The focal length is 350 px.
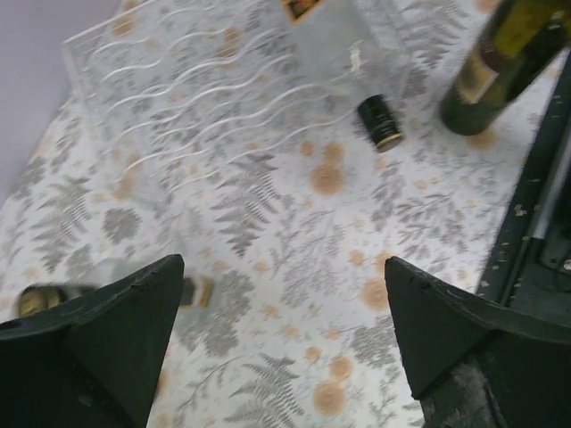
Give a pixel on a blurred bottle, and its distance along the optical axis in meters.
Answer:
(40,299), 0.220 meters

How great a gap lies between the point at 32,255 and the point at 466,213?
2.118 feet

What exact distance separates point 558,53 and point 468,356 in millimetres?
364

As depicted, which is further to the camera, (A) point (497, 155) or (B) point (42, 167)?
(B) point (42, 167)

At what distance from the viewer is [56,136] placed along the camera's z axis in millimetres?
574

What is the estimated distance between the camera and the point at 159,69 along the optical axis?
57.2 centimetres

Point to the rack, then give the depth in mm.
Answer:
(196, 89), 555 mm

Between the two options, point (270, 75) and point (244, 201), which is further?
point (270, 75)

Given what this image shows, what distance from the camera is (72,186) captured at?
552 mm

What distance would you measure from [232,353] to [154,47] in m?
0.506

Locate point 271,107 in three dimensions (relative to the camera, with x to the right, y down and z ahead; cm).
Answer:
(-2.3, -16.8, 53.1)

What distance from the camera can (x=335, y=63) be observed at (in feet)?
1.068

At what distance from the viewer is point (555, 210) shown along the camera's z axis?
44.6 cm

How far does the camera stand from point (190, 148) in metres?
0.537

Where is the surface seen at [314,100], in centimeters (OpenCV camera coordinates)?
(4.2, -17.7, 52.4)

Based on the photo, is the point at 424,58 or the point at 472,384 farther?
the point at 424,58

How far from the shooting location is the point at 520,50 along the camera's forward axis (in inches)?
12.42

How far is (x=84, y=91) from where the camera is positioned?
58.4 centimetres

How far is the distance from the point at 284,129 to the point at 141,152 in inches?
9.01
